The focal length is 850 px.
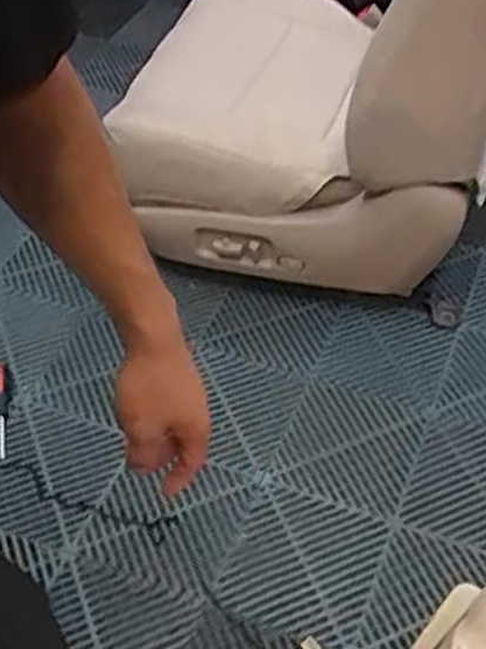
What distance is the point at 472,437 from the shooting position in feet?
4.054

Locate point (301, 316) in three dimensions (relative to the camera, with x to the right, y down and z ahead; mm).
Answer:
(96, -13, 1395)

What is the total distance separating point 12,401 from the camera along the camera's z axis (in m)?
1.303

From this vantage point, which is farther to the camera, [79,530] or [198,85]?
[198,85]

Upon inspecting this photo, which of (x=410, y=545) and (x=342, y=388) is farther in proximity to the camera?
(x=342, y=388)

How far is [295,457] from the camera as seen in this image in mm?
1243

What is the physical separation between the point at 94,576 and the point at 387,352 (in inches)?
21.86

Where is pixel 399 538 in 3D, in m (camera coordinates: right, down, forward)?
(0.213, 0.292, 1.145)

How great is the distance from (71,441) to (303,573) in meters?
0.395

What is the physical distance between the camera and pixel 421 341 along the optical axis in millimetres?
1372

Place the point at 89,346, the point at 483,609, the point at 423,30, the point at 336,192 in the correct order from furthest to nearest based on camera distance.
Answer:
the point at 89,346
the point at 336,192
the point at 423,30
the point at 483,609

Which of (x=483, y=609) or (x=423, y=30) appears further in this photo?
(x=423, y=30)

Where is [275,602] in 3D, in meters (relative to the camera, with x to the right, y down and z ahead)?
(0.043, 0.361, 1.100)

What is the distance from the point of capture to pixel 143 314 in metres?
0.578

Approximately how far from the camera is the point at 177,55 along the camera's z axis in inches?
59.78

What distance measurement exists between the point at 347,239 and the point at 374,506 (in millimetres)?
773

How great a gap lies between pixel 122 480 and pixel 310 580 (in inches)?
11.73

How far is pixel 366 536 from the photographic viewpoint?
114.9cm

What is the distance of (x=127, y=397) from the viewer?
0.610 metres

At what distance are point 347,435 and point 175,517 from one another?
28.1 centimetres

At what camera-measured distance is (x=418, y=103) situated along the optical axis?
1145mm

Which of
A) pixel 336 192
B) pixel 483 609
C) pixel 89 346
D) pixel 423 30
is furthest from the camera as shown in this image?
pixel 89 346

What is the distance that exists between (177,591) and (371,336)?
1.688 ft
